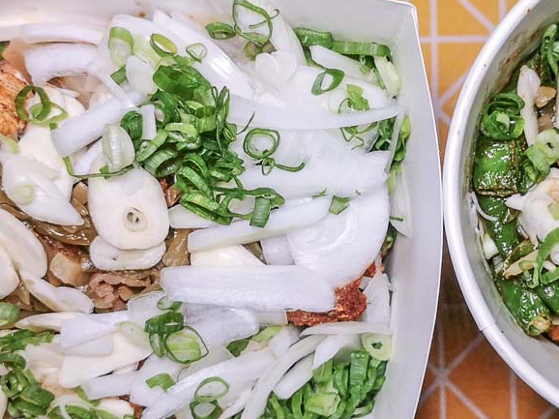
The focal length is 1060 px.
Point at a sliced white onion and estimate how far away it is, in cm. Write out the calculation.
Location: (250, 287)
Opposite edges: (161, 279), (334, 292)
Size in the image = √((334 − 161)² + (292 − 279)²) = 173 px
True size ≈ 5.2 cm
Distance = focal length × true size / size in the image = 1060 × 5.2 / 173 = 31.9 cm
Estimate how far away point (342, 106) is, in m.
0.325
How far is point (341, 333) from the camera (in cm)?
32.9
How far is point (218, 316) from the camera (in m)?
0.325
